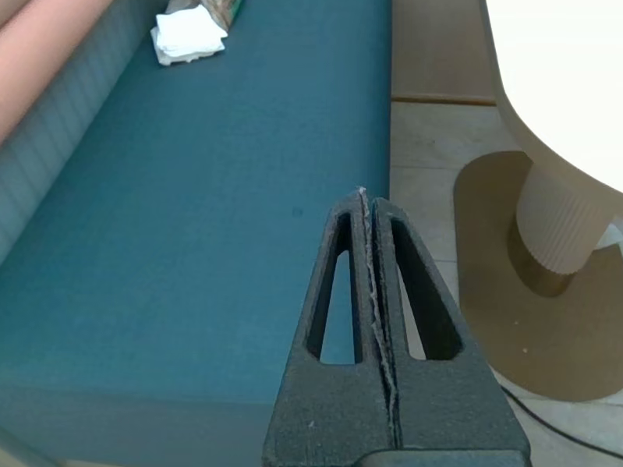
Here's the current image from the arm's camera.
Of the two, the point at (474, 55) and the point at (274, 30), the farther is the point at (474, 55).
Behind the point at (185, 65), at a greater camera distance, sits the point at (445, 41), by 499 millimetres.
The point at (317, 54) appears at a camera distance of 1014 millimetres.
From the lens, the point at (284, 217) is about 735 millimetres away.
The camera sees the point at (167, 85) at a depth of 965 millimetres.
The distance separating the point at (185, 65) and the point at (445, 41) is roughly 852 millimetres.
